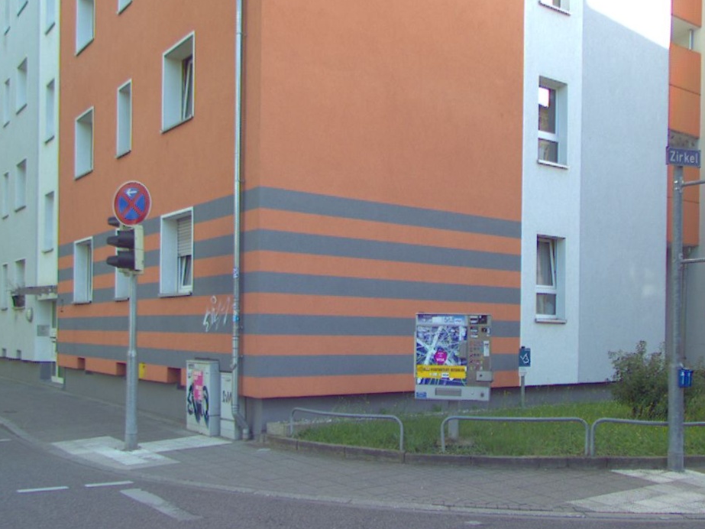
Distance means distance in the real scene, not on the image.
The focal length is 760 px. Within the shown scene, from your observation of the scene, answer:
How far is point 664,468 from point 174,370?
7721mm

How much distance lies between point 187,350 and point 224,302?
4.77ft

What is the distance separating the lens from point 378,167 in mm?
11747

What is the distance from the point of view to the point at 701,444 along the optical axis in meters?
8.97

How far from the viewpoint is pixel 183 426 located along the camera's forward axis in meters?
11.6

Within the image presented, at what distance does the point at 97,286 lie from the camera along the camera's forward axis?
51.6ft

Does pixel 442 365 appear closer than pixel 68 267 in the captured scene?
Yes

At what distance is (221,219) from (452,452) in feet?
16.0

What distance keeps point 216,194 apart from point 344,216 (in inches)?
78.2

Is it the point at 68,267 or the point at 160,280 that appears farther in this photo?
the point at 68,267

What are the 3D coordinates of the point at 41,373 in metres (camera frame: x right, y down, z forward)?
(-8.33, 2.79, 19.66)

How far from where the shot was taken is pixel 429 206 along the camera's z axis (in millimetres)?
12363

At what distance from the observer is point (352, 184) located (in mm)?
11432

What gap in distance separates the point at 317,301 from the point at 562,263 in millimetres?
5787

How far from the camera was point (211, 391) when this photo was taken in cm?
1103

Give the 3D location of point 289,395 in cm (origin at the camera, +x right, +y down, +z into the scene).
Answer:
(-91, 181, 1077)

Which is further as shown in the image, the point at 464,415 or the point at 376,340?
the point at 376,340

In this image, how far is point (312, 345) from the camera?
10.9 meters

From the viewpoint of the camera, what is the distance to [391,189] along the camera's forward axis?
11.9 metres

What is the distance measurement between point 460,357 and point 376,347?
103 inches

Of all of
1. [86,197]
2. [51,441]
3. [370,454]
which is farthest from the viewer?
[86,197]

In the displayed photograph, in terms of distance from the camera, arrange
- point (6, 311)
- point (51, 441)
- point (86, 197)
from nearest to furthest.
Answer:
point (51, 441)
point (86, 197)
point (6, 311)

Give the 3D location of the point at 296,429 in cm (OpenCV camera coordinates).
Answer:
(-76, 216, 1020)
